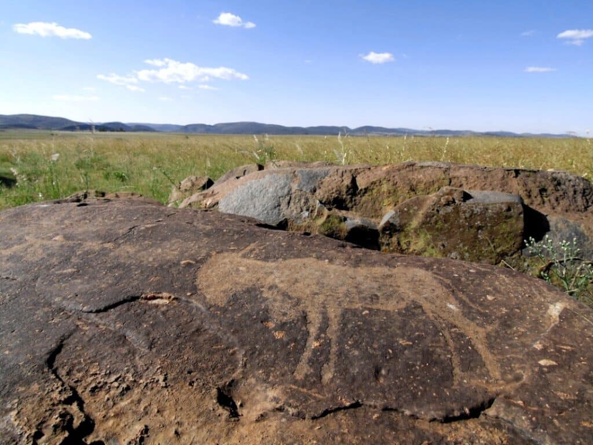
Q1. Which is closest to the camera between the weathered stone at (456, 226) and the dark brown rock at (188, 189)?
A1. the weathered stone

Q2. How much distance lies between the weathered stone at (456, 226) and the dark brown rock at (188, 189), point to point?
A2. 142.1 centimeters

